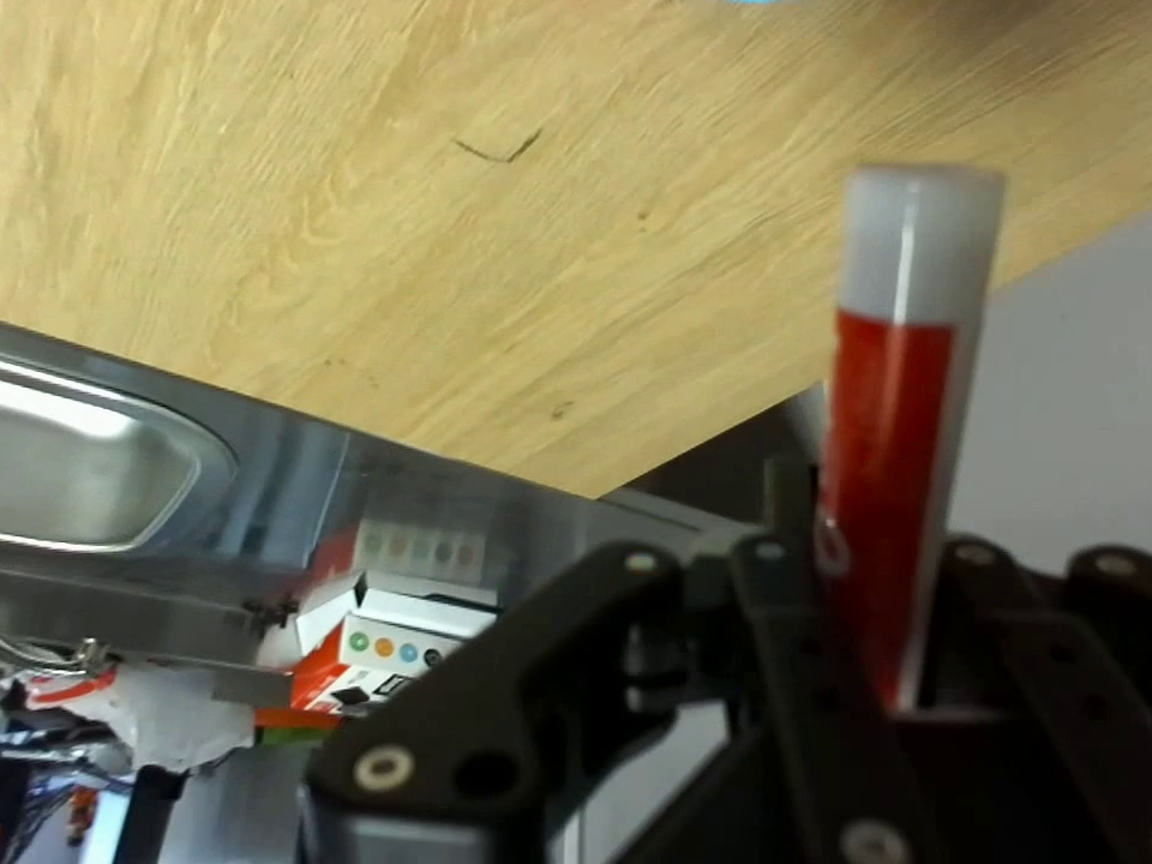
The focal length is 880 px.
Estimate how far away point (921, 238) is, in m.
0.11
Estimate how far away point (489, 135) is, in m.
0.38
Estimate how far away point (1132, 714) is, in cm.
8.7
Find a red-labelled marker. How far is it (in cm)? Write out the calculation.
Pixel: (924, 208)
Edges: (852, 635), (930, 166)
Span in pixels = sqrt((930 - 852)^2 + (635 - 166)^2) = 475 px
True span: about 5.7 cm
Distance from the camera = focal length * true span / span in pixels = 880 * 5.7 / 475 = 10.6 cm
